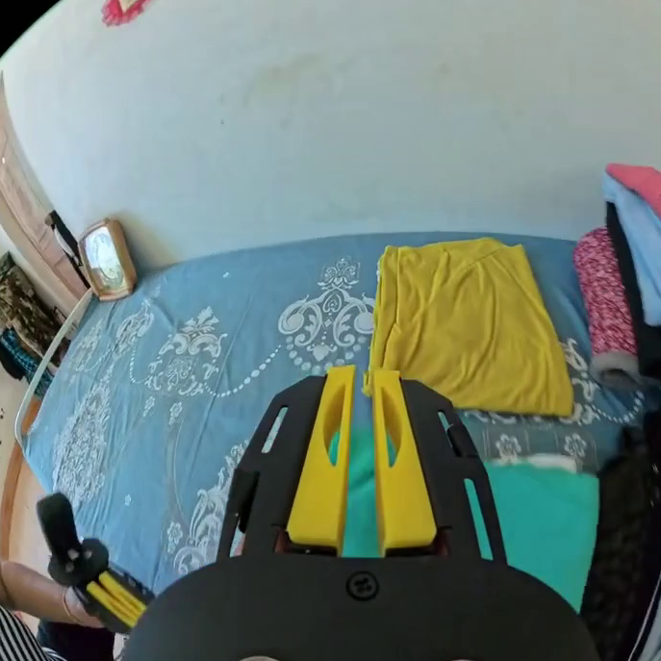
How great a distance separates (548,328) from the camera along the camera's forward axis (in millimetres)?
455

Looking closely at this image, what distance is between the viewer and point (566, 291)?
1.750 feet

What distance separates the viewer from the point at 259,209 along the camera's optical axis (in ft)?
3.00

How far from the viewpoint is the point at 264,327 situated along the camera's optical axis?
72.4cm

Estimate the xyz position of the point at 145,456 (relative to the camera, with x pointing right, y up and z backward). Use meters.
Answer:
(-0.497, -0.300, -0.565)

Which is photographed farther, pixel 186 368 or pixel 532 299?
pixel 186 368

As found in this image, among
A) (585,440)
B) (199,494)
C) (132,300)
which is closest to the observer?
(585,440)

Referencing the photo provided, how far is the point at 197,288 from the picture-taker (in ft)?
3.20

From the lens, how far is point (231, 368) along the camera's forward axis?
0.66 m

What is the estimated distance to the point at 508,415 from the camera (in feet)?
1.31

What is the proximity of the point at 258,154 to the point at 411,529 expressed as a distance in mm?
971

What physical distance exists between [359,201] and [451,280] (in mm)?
412

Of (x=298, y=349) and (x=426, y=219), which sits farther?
(x=426, y=219)

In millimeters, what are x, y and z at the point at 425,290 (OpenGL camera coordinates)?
(215, 98, -594)

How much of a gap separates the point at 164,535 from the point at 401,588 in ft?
2.17

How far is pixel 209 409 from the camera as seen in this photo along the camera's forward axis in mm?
604

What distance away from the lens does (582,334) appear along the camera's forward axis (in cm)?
44.4

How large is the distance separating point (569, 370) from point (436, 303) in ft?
1.06

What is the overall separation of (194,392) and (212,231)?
0.68 m

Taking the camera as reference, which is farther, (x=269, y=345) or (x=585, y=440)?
(x=269, y=345)

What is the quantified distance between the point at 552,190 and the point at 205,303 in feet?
3.80

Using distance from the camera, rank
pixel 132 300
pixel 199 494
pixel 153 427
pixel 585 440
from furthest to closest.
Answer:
pixel 132 300 → pixel 153 427 → pixel 199 494 → pixel 585 440

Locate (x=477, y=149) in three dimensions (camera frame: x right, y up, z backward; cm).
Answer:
(37.6, 51.5, -58.8)
